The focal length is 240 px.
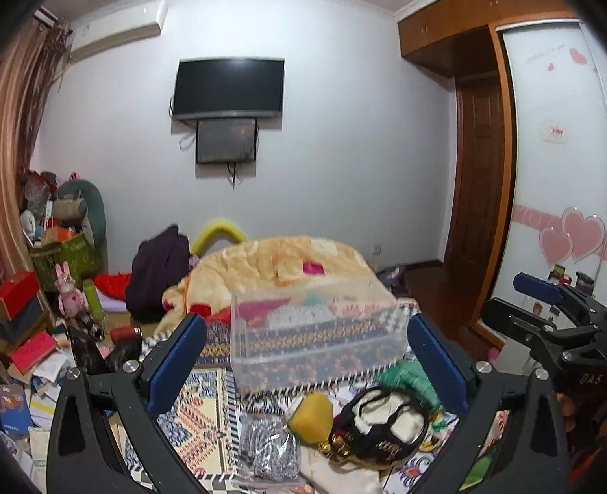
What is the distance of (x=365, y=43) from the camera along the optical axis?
1.44m

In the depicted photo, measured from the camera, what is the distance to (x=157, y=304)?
0.73 m

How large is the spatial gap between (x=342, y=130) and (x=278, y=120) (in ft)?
1.60

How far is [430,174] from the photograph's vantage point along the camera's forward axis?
2.00 m

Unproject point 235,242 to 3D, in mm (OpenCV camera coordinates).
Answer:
(-481, -31, 1671)

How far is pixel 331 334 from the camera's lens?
408 millimetres

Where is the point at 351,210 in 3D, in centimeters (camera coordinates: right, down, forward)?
(38.1, -28.7, 187.7)

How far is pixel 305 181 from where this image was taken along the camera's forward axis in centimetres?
169.4

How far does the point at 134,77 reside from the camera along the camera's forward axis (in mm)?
1065

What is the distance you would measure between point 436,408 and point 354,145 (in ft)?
5.91

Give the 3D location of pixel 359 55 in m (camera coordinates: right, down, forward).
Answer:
(0.442, -1.544, 1.468)

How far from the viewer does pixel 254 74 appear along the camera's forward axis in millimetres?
1281

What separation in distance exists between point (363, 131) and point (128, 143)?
1.74 metres

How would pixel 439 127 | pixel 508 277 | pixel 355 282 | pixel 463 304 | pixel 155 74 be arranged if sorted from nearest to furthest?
pixel 355 282 < pixel 508 277 < pixel 155 74 < pixel 463 304 < pixel 439 127

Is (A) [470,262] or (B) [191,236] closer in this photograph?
(B) [191,236]

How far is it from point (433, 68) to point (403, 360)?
2514 millimetres

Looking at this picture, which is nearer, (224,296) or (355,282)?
(355,282)

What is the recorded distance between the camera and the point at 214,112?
1.30 meters

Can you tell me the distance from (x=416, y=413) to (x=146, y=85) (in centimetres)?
201.2

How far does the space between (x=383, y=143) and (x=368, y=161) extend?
0.21 m

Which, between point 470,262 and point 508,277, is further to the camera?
point 470,262

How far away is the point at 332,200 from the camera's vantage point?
1800 millimetres

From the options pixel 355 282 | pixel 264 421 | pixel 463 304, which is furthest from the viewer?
pixel 463 304
